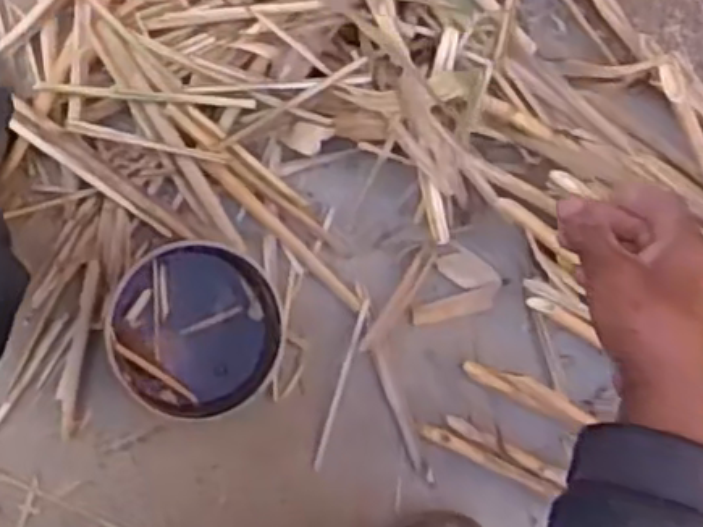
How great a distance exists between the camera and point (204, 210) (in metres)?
0.945

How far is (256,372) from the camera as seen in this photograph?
0.936 meters

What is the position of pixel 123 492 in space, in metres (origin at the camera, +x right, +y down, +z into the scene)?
(-0.220, 0.221, 0.943)

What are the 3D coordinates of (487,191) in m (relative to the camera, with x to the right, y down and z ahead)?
(0.133, -0.071, 0.990)

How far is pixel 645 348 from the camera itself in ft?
1.797

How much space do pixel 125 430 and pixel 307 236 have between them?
26.4 cm

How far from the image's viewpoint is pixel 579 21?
1.061m

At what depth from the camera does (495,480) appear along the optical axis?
1.019 metres

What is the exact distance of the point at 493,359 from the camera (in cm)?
107.3

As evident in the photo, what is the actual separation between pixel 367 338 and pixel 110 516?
308 mm

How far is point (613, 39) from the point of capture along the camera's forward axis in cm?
107.7

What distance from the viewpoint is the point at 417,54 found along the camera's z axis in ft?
3.198

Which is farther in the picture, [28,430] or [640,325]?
[28,430]

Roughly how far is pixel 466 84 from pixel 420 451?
1.234 ft

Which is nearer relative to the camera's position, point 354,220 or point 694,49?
point 354,220

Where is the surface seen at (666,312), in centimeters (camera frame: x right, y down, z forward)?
(16.8, 2.6, 54.7)

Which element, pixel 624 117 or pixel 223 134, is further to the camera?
pixel 624 117

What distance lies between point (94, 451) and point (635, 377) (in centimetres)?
56.5

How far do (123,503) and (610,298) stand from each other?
22.46 inches

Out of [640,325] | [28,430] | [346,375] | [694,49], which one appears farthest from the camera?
[694,49]

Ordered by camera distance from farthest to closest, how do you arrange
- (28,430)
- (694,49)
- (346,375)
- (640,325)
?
1. (694,49)
2. (346,375)
3. (28,430)
4. (640,325)

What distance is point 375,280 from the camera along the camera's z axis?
1.015 m

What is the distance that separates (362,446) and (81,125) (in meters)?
0.426
